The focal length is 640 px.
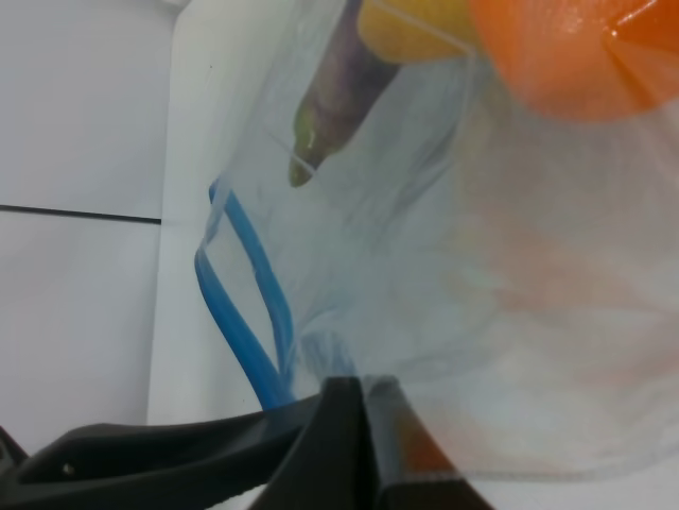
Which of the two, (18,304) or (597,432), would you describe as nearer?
(597,432)

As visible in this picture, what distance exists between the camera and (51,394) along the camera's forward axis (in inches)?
29.38

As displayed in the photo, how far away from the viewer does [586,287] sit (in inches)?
8.98

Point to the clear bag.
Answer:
(446, 267)

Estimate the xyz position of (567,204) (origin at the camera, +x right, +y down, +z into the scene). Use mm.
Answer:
(82, -19, 237)

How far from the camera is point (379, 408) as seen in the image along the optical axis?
0.101 metres

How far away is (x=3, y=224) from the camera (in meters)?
0.710

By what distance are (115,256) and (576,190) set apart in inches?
25.68

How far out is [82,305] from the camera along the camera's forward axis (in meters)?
0.762

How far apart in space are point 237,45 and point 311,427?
1.731ft

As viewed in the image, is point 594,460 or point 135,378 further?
point 135,378

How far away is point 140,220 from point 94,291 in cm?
10.0

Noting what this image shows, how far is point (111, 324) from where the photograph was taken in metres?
0.781

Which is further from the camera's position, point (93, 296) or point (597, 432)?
point (93, 296)

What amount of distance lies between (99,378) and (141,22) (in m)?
0.432

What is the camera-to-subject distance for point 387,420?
0.321 ft

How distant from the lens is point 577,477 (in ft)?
0.727

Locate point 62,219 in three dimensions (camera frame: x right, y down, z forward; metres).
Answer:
(-0.320, -0.042, 0.745)
